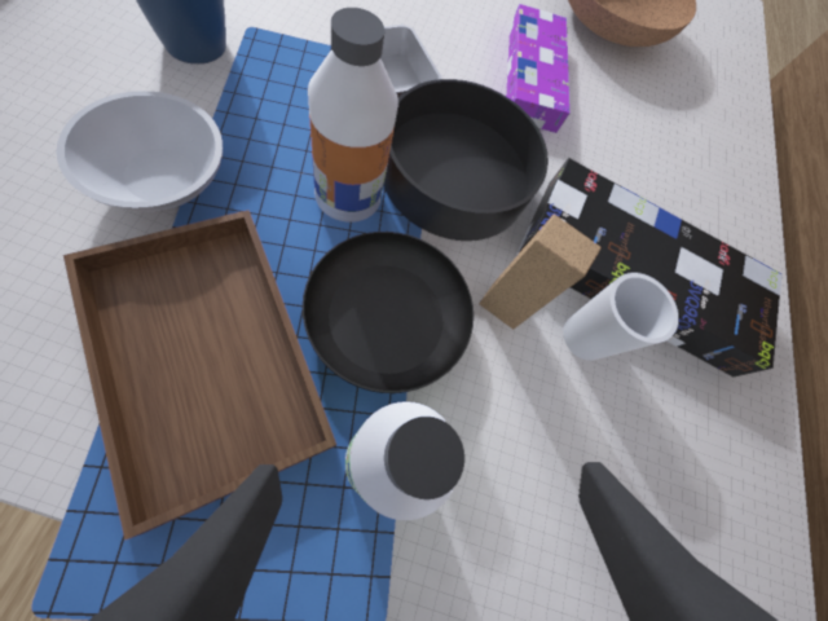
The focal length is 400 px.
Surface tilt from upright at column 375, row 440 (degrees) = 25
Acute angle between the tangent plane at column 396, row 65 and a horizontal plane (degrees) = 0
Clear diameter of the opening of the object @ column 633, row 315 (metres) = 0.047
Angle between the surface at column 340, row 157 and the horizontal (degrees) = 90
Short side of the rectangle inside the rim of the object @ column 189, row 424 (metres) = 0.113
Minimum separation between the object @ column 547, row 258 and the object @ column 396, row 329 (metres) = 0.017
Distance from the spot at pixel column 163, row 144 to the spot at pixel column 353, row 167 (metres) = 0.173
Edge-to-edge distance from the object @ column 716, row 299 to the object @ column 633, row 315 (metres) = 0.014
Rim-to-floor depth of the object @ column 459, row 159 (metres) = 0.036
